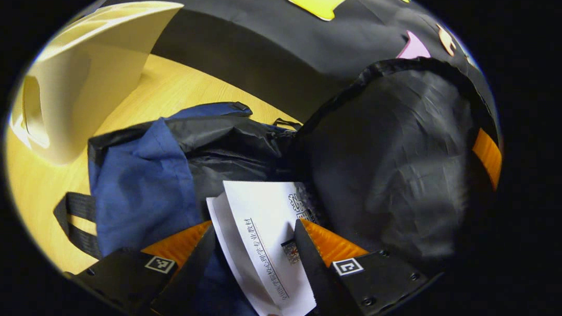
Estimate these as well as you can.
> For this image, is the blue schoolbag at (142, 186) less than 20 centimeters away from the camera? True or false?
true
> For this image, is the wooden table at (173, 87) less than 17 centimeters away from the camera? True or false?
false
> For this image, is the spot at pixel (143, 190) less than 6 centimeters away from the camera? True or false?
false
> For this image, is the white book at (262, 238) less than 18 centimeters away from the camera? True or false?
true
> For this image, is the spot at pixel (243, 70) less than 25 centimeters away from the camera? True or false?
false
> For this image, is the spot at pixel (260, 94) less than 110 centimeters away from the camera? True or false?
true
